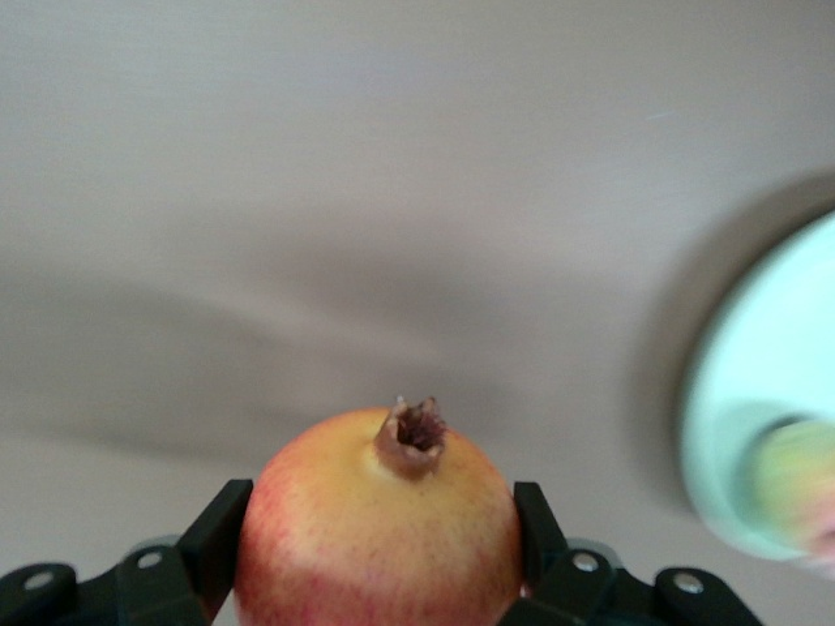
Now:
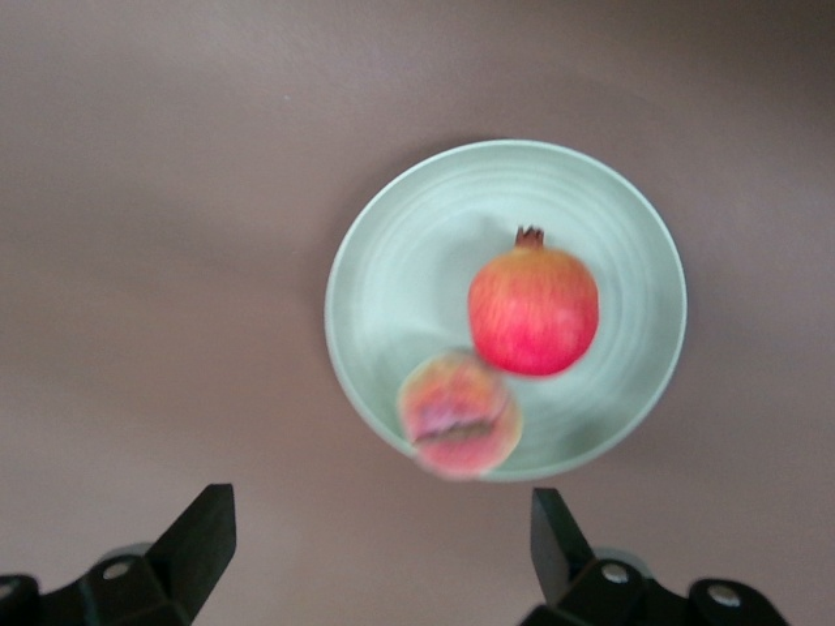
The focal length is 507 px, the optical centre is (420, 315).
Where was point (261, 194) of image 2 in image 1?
[601, 242]
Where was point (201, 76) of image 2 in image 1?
[554, 78]
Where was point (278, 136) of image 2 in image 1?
[638, 165]
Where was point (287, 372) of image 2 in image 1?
[585, 464]
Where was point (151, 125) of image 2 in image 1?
[469, 145]
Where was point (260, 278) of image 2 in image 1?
[576, 350]
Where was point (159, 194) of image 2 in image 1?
[460, 244]
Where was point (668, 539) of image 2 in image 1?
out of view
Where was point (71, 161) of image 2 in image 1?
[328, 194]
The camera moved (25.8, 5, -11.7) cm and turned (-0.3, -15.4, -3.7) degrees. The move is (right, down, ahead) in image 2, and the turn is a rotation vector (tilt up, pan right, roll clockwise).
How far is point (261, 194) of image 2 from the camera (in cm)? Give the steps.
In image 1: (601, 242)
Lens distortion: small
Corrected for the turn = (601, 242) rotated by (0.3, 15.4, 3.7) degrees = (781, 246)
Parallax in x = 781 − 261 = 520 px
Pixels from centre = 781 − 420 = 361 px
Depth = (focal length × move right − pixels from centre × move ahead) / parallax = (507 × 25.8 − 361 × (-11.7)) / 520 = (13080.6 − (-4223.7)) / 520 = 17304.3 / 520 = 33.3 cm
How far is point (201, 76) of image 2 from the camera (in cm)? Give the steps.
In image 1: (554, 78)
Lens distortion: small
Corrected for the turn = (554, 78) rotated by (0.3, 15.4, 3.7) degrees = (734, 60)
Parallax in x = 734 − 201 = 533 px
Pixels from centre = 734 − 420 = 314 px
Depth = (focal length × move right − pixels from centre × move ahead) / parallax = (507 × 25.8 − 314 × (-11.7)) / 533 = (13080.6 − (-3673.8)) / 533 = 16754.4 / 533 = 31.4 cm
